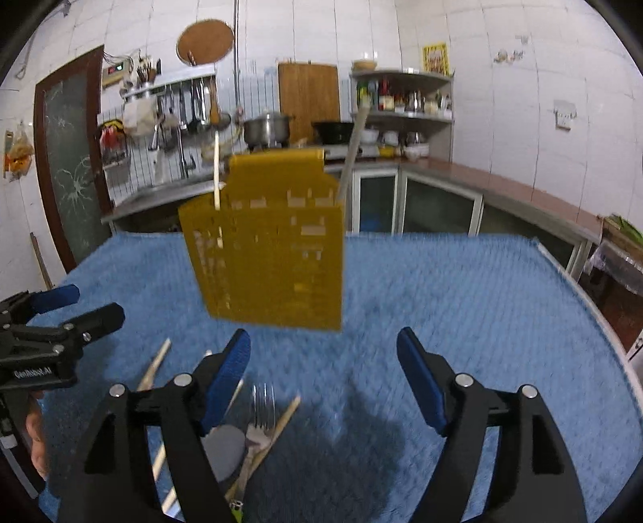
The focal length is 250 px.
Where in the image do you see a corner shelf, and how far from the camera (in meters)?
[402, 95], 1.403 meters

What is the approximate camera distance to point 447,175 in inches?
39.14

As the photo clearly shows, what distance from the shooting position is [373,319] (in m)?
0.253

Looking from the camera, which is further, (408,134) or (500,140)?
(408,134)

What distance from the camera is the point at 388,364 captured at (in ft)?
0.665

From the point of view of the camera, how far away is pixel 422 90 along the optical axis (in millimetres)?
1359

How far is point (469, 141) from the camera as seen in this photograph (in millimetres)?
1294

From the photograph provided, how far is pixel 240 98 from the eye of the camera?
4.019 feet

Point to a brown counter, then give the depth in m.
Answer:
(502, 189), 0.816 m

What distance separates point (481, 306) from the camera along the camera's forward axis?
0.257 m

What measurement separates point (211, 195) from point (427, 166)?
122.4 cm

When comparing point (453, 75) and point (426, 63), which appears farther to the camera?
point (426, 63)

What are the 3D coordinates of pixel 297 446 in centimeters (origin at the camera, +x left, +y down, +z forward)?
(1.8, 13.0, 14.1)

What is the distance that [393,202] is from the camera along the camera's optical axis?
1377mm

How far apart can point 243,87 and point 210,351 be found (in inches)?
62.37

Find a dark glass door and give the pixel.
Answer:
(70,161)

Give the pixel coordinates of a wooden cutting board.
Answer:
(308,101)

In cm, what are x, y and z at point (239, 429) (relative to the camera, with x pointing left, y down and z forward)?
(6.3, 12.5, 14.9)

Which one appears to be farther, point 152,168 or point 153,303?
point 152,168

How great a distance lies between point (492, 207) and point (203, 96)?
1.600 m

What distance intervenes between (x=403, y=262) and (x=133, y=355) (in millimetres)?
373
